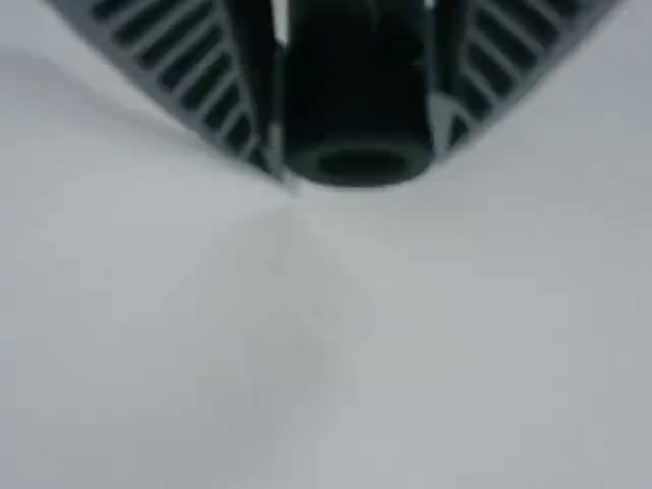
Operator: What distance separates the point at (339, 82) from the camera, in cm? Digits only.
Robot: 8.4
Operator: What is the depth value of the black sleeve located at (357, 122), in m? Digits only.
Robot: 0.083
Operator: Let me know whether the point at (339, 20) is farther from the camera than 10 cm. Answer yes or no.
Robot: No.
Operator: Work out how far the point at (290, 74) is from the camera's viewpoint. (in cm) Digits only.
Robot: 8.9
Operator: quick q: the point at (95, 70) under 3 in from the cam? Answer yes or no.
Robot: No.
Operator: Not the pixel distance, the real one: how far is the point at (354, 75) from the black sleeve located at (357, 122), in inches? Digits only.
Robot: 0.3
